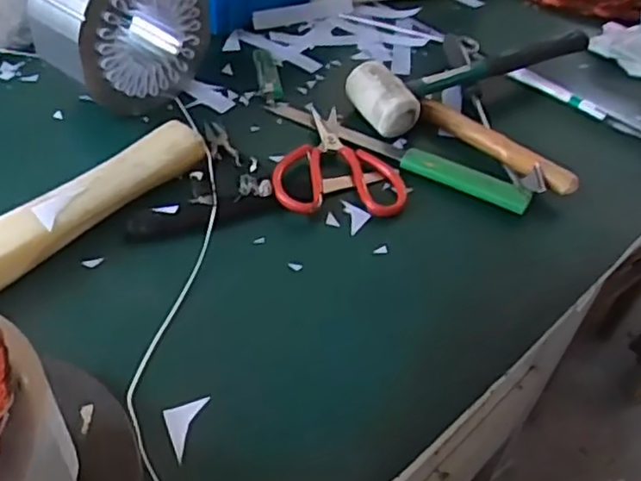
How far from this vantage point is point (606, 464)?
1.21 m

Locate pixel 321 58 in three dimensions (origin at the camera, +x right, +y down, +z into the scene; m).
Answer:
(0.001, -0.199, 0.720)

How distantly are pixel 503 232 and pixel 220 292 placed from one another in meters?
0.24

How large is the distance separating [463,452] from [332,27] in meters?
0.52

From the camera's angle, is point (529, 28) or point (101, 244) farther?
point (529, 28)

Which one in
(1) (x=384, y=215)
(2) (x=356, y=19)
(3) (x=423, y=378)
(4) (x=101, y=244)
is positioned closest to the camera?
(3) (x=423, y=378)

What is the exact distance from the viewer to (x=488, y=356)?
47.0 centimetres

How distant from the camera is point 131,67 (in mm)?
582

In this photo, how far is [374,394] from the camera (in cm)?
44.3

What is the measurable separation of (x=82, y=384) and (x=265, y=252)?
0.17 metres

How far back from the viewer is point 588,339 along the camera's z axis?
1212 mm

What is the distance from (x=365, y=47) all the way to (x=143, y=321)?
42.0cm

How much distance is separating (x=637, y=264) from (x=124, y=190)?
86.8 cm

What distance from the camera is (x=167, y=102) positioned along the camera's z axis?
2.086 ft

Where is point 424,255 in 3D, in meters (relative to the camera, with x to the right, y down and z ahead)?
(0.084, 0.012, 0.534)

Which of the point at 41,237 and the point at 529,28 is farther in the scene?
the point at 529,28

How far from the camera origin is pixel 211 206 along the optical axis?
0.53 meters

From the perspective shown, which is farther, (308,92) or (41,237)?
(308,92)

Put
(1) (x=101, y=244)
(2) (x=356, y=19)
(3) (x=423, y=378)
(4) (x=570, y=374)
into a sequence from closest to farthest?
(3) (x=423, y=378) < (1) (x=101, y=244) < (2) (x=356, y=19) < (4) (x=570, y=374)

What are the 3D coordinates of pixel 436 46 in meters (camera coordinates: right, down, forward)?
(0.127, -0.212, 0.723)

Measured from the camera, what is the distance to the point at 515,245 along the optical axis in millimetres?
553

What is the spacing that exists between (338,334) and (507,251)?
169 mm

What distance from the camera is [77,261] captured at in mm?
490
